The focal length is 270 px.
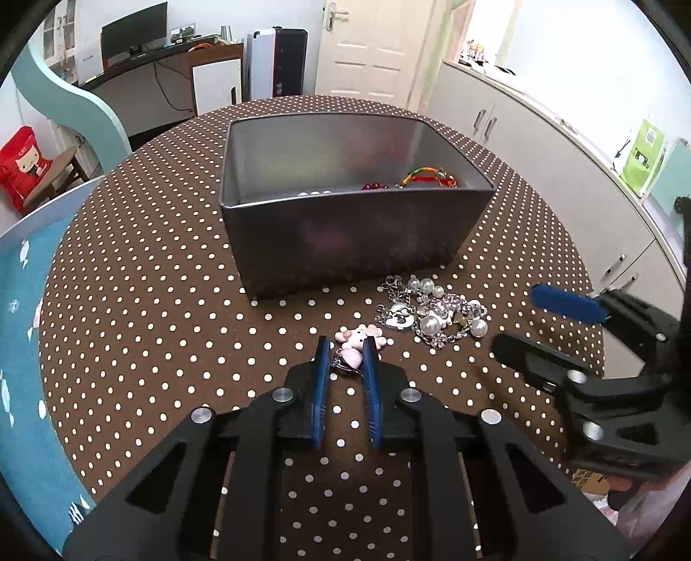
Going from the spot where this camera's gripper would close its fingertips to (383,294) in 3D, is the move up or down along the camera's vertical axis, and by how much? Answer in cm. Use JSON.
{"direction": "up", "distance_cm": 2.5}

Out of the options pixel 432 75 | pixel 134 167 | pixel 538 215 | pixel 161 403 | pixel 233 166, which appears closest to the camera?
pixel 161 403

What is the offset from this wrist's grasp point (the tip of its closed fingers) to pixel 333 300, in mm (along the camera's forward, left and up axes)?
(20, 7, 22)

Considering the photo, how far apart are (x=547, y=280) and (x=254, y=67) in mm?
1668

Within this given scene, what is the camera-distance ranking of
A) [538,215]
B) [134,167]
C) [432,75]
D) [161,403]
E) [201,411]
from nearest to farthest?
1. [201,411]
2. [161,403]
3. [134,167]
4. [538,215]
5. [432,75]

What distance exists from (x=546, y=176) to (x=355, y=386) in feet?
3.08

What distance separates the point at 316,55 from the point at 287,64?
1.689 ft

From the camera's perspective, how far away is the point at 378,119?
0.17 metres

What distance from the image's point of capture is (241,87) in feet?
3.50

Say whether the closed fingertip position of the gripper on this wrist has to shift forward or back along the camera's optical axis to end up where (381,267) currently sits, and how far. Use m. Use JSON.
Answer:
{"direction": "forward", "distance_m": 0.025}

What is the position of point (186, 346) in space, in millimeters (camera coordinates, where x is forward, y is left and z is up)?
(120, 86, -37)

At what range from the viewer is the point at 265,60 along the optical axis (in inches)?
42.52

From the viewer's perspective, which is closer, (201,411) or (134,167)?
(201,411)

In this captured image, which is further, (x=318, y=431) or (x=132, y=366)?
(x=132, y=366)

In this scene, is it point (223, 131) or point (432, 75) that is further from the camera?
point (432, 75)

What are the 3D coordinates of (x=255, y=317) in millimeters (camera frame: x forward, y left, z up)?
(138, 50, -21)

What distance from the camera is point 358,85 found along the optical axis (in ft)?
5.54

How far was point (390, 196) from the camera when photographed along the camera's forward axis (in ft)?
0.36

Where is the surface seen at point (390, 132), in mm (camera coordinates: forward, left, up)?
(177, -33, 110)

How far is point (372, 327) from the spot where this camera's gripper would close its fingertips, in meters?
0.02

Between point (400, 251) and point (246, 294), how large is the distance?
0.295 feet

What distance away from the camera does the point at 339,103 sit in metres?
0.34

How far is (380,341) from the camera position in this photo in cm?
13.4

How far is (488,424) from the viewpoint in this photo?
6.1 centimetres

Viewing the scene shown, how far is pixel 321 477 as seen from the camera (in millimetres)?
95

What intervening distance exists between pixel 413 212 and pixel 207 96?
1.52m

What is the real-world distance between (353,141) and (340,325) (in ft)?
0.43
